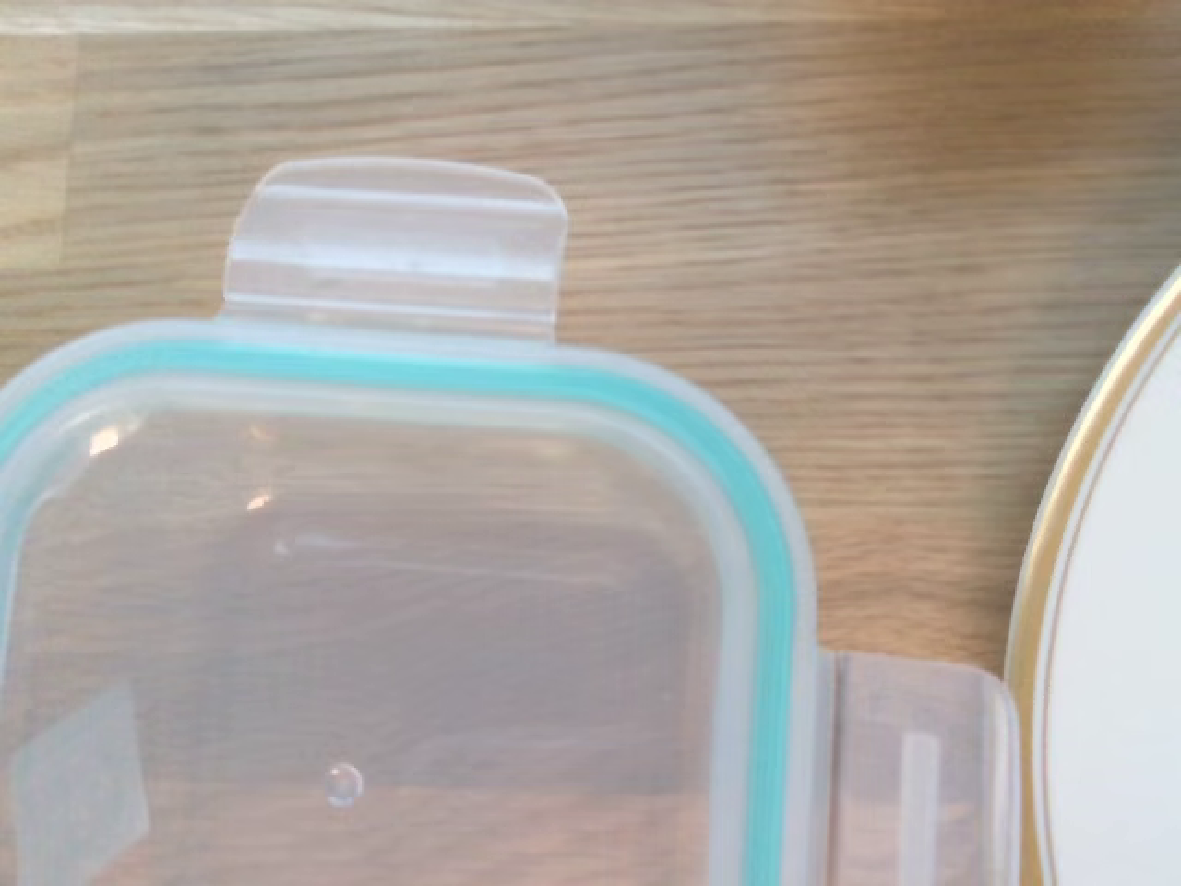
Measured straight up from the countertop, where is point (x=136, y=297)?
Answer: about 0.0 cm
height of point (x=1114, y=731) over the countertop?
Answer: about 1.7 cm
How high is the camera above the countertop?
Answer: about 21.8 cm
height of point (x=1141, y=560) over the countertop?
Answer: about 1.6 cm
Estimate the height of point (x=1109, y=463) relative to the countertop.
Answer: about 1.8 cm
